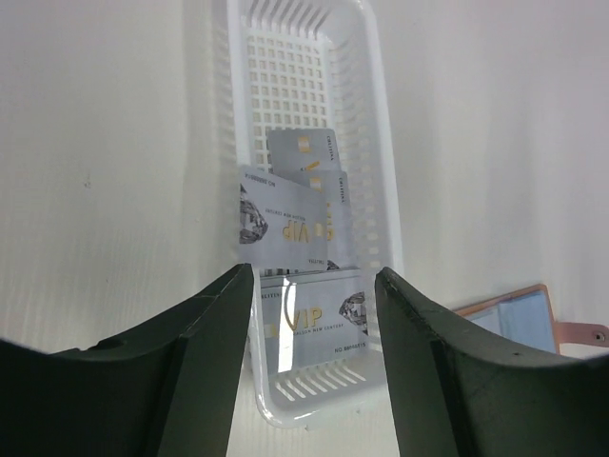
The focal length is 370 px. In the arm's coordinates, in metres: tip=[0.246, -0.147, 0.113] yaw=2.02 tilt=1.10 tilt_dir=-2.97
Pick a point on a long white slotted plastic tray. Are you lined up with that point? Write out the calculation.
Long white slotted plastic tray: at (307, 66)
Where the gripper would land if lowered straight down: (239, 281)
Error right in the image ~ 0.043 m
Error up in the image ~ 0.156 m
Image right, in the arm's axes = (cos(yaw), sin(yaw)) = (cos(2.02), sin(2.02)) = (-0.434, 0.901)
Image up, in the arm's axes = (-sin(yaw), cos(yaw)) = (-0.901, -0.434)
Move = error right * image right + error up * image up = 0.043 * (-0.434, 0.901) + 0.156 * (-0.901, -0.434) = (-0.159, -0.029) m
Target = tip + move = (0.246, -0.147) + (-0.159, -0.029) = (0.087, -0.176) m
Distance to move = sqrt((-0.159)**2 + (-0.029)**2) = 0.162 m
Lined up (within 0.02 m)? 0.162 >= 0.02, so no
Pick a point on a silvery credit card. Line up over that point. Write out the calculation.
Silvery credit card: at (284, 232)
Where the gripper would land if lowered straight down: (239, 281)
Error right in the image ~ 0.025 m
Error up in the image ~ 0.031 m
Image right, in the arm's axes = (cos(yaw), sin(yaw)) = (cos(2.02), sin(2.02)) = (-0.434, 0.901)
Image up, in the arm's axes = (-sin(yaw), cos(yaw)) = (-0.901, -0.434)
Move = error right * image right + error up * image up = 0.025 * (-0.434, 0.901) + 0.031 * (-0.901, -0.434) = (-0.039, 0.009) m
Target = tip + move = (0.246, -0.147) + (-0.039, 0.009) = (0.207, -0.138) m
Distance to move = sqrt((-0.039)**2 + 0.009**2) = 0.040 m
Lined up before moving (within 0.02 m)? 0.040 >= 0.02, so no
